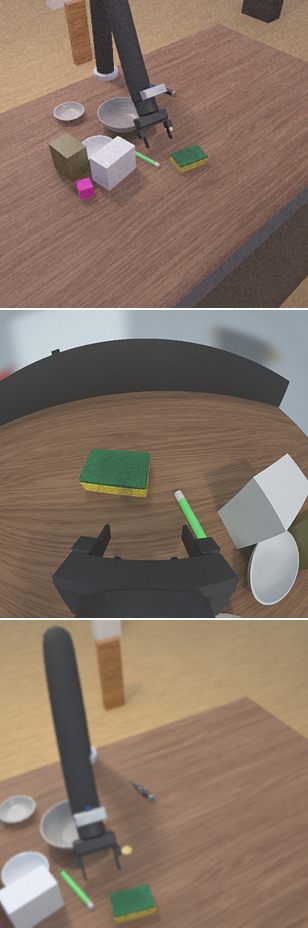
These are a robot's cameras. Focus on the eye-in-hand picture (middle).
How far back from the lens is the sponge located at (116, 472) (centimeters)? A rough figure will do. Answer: about 17cm
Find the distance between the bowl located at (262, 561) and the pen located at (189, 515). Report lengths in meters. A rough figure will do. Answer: about 0.13m
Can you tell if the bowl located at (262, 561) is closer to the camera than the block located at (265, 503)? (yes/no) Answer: no
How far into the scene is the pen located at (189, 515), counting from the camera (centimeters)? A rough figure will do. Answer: about 16cm
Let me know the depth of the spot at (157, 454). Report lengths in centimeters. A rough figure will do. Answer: about 23cm
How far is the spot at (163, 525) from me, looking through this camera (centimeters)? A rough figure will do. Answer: about 16cm
